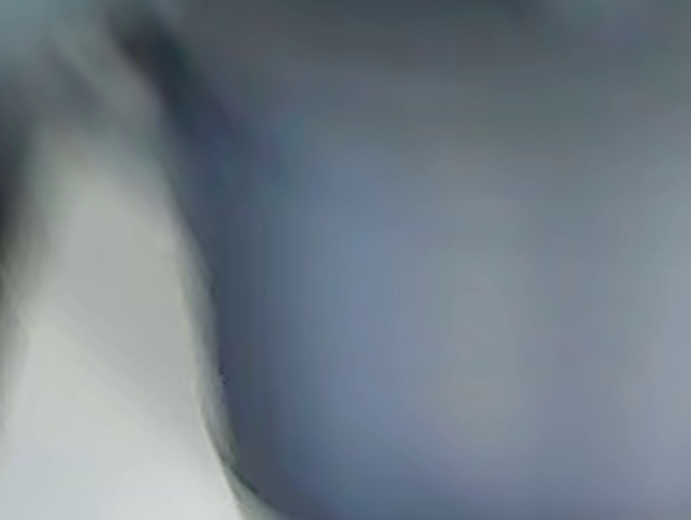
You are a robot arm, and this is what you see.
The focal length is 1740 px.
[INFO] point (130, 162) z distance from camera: 32.7 cm
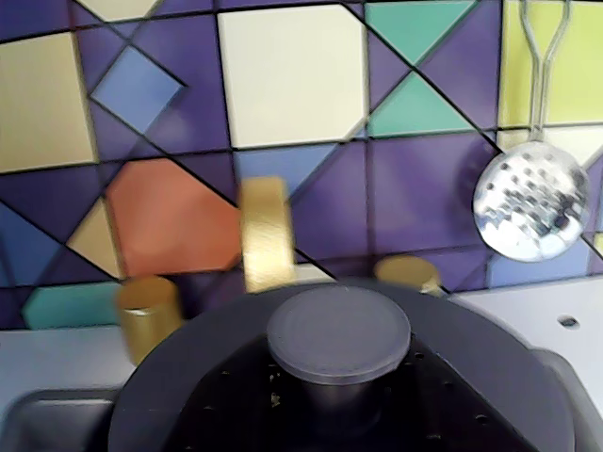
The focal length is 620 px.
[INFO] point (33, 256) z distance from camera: 28.2 cm
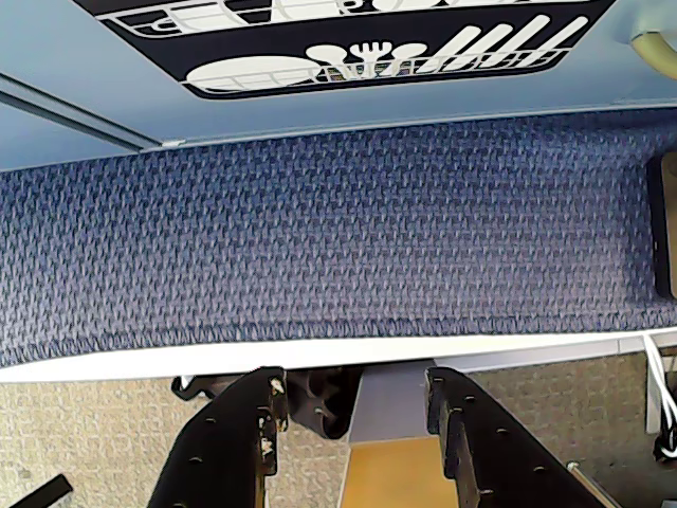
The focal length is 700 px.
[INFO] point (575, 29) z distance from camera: 20.5 cm
